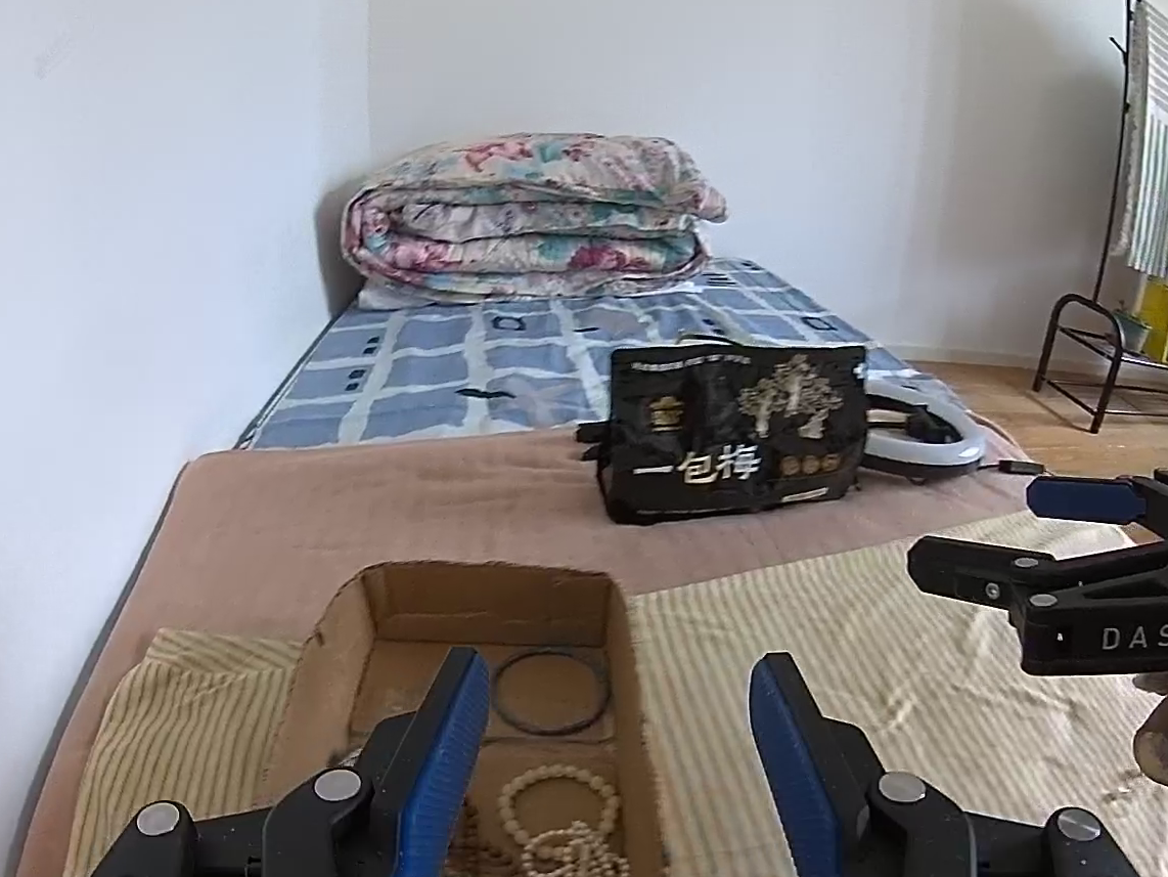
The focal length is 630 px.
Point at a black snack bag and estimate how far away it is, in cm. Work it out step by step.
Pixel: (712, 429)
Edge pixels: (726, 343), (733, 512)
Size in the image = sqrt((733 - 726)**2 + (512 - 343)**2) = 169 px
Actual size ~ 14.5 cm
Distance from the camera = focal length * actual size / size in the image = 630 * 14.5 / 169 = 54.1 cm
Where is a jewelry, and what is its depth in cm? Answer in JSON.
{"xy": [575, 853], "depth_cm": 27.5}
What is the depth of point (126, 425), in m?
0.44
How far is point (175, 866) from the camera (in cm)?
5.4
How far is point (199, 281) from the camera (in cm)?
56.9
